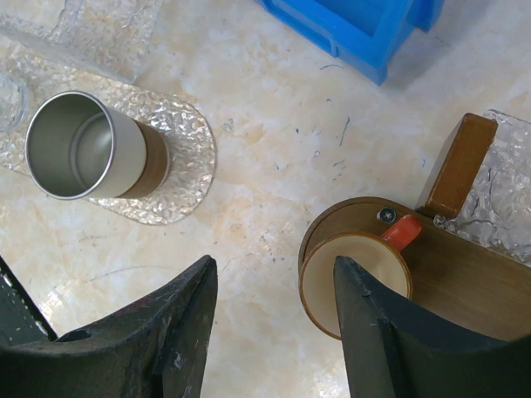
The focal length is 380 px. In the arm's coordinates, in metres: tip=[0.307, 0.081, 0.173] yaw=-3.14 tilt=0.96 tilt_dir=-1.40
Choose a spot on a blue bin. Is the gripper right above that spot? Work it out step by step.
Blue bin: pixel (336, 30)
Spot straight below the gripper: (309, 255)
Error right in the picture ≈ 0.015 m
Error up in the picture ≈ 0.149 m
Picture right, in the arm's axes = (cos(yaw), sin(yaw)) = (cos(-3.14), sin(-3.14)) = (-1.000, -0.002)
Picture up, in the arm's axes = (-sin(yaw), cos(yaw)) = (0.002, -1.000)
Move = error right · picture right + error up · picture up = 0.015 · (-1.000, -0.002) + 0.149 · (0.002, -1.000) = (-0.015, -0.149) m
New position = tip + move = (0.307, 0.081) + (-0.015, -0.149) = (0.292, -0.068) m
Length of the move = √((-0.015)² + (-0.149)²) = 0.150 m
Lined up (within 0.02 m)? 0.150 ≥ 0.02, so no
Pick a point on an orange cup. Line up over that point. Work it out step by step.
Orange cup: pixel (375, 250)
Spot straight below the gripper: (309, 255)
Error right in the picture ≈ 0.038 m
Error up in the picture ≈ 0.003 m
Picture right, in the arm's axes = (cos(yaw), sin(yaw)) = (cos(-3.14), sin(-3.14)) = (-1.000, -0.002)
Picture up, in the arm's axes = (-sin(yaw), cos(yaw)) = (0.002, -1.000)
Move = error right · picture right + error up · picture up = 0.038 · (-1.000, -0.002) + 0.003 · (0.002, -1.000) = (-0.038, -0.003) m
New position = tip + move = (0.307, 0.081) + (-0.038, -0.003) = (0.269, 0.078) m
Length of the move = √((-0.038)² + (-0.003)²) = 0.038 m
Lined up before the move (within 0.02 m)? 0.038 ≥ 0.02, so no
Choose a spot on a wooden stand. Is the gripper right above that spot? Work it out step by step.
Wooden stand: pixel (503, 300)
Spot straight below the gripper: (309, 255)
Error right in the picture ≈ 0.122 m
Error up in the picture ≈ -0.030 m
Picture right, in the arm's axes = (cos(yaw), sin(yaw)) = (cos(-3.14), sin(-3.14)) = (-1.000, -0.002)
Picture up, in the arm's axes = (-sin(yaw), cos(yaw)) = (0.002, -1.000)
Move = error right · picture right + error up · picture up = 0.122 · (-1.000, -0.002) + (-0.030) · (0.002, -1.000) = (-0.122, 0.030) m
New position = tip + move = (0.307, 0.081) + (-0.122, 0.030) = (0.185, 0.111) m
Length of the move = √((-0.122)² + 0.030²) = 0.126 m
Lined up (within 0.02 m)? 0.126 ≥ 0.02, so no
